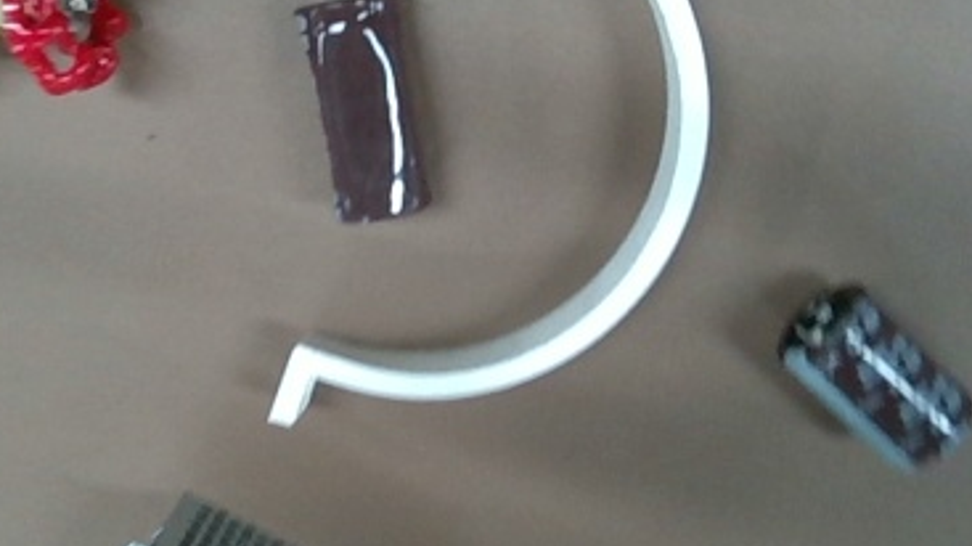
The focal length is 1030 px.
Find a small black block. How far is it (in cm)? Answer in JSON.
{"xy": [877, 377], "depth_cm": 27.7}
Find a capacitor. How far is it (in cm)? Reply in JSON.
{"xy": [366, 107], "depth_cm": 29.0}
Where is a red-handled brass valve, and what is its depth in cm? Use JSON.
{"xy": [19, 14], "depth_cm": 26.4}
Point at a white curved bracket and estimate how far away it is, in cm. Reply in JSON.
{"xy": [692, 117], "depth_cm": 27.4}
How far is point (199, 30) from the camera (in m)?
0.31
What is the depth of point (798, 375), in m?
0.29
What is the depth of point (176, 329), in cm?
33.1
